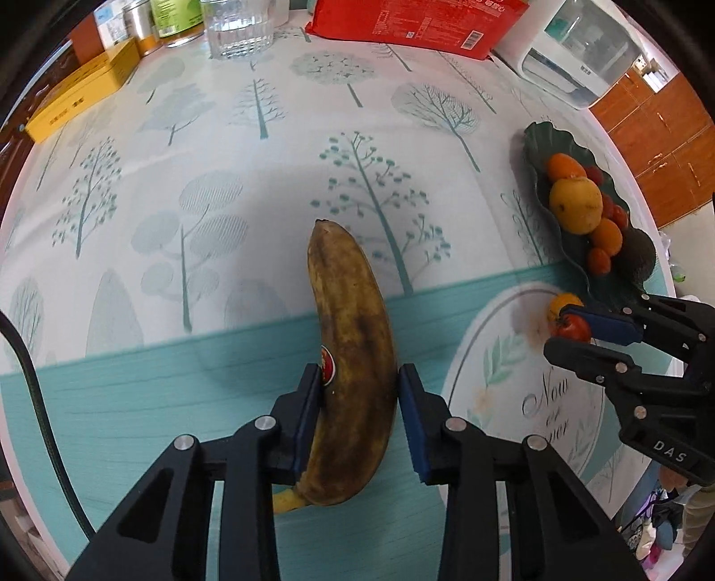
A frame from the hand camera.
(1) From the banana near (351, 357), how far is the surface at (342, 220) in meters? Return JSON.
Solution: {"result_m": 0.089}
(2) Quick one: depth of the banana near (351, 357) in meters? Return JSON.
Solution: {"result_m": 0.109}
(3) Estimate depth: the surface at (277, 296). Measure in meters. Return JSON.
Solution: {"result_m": 0.145}
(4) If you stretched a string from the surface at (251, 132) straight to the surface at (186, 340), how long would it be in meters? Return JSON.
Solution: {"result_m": 0.153}
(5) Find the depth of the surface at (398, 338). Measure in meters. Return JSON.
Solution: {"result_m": 0.152}
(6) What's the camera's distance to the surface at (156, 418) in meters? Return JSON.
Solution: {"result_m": 0.116}
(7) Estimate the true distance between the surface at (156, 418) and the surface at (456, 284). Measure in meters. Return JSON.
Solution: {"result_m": 0.200}
